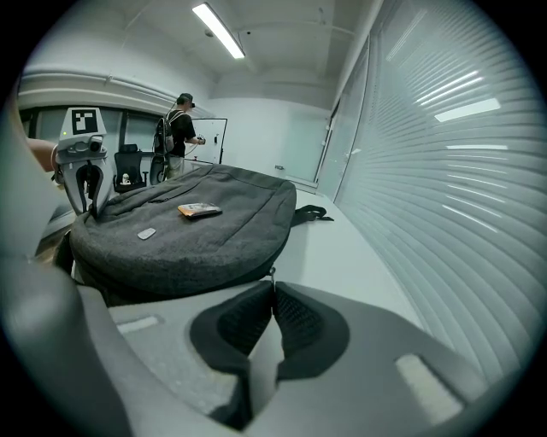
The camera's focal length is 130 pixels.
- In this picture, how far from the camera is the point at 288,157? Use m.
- Approx. 2.682 m.
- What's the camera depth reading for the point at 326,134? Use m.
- Approx. 2.360 m.
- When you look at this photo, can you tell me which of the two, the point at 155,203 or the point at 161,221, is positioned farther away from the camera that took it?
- The point at 155,203.
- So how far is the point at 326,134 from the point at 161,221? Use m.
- Approx. 3.109 m.
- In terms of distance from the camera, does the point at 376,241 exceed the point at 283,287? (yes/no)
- Yes.
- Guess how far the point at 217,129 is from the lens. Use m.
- Approx. 2.094 m.
